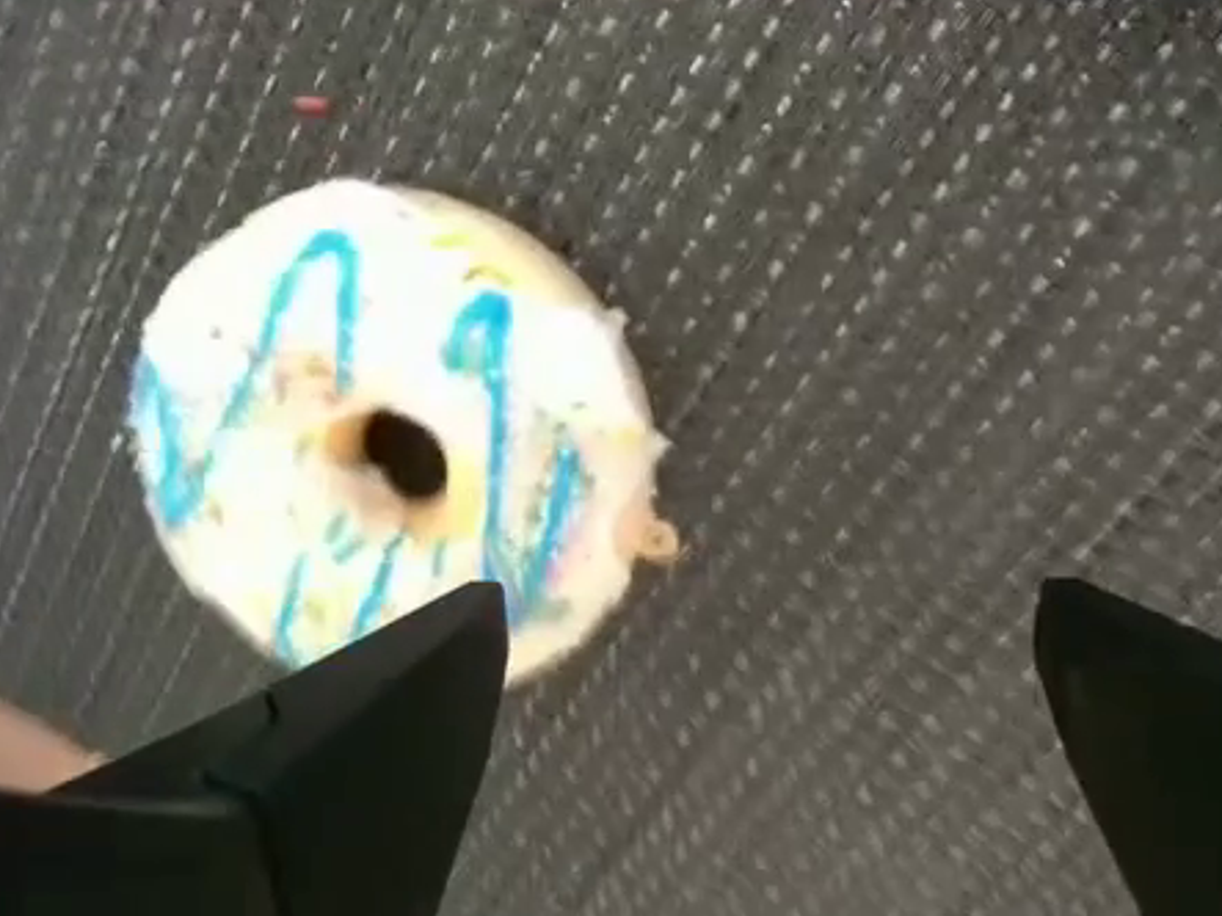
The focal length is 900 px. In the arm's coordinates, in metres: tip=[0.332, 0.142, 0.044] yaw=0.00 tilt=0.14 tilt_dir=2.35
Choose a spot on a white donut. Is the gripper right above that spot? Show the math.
White donut: at (379, 351)
Spot straight below the gripper: (782, 514)
Gap right in the image ≈ -0.057 m
Gap up in the image ≈ 0.031 m
Image right, in the arm's axes = (cos(yaw), sin(yaw)) = (cos(0.00), sin(0.00)) = (1.000, 0.000)
Image up, in the arm's axes = (-sin(yaw), cos(yaw)) = (0.000, 1.000)
Move = gap right · image right + gap up · image up = -0.057 · (1.000, 0.000) + 0.031 · (0.000, 1.000) = (-0.057, 0.031) m
Goal = tip + move = (0.332, 0.142) + (-0.057, 0.031) = (0.275, 0.173) m
Length of the move = √((-0.057)² + 0.031²) = 0.065 m
Lined up (within 0.02 m)? 0.065 ≥ 0.02, so no
